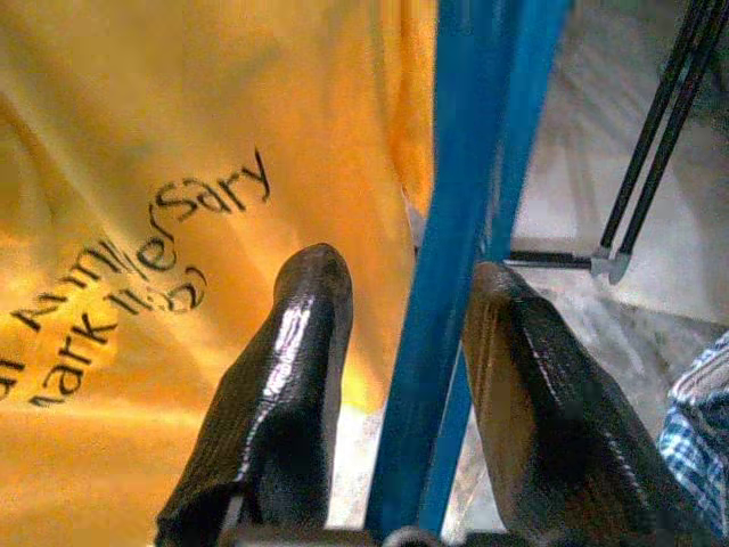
the depth at the spot at (419, 449)?
9.3cm
Depth of the spot at (534, 501) from the viewer?
6.4cm
Report the depth value at the spot at (663, 312).
80.1cm
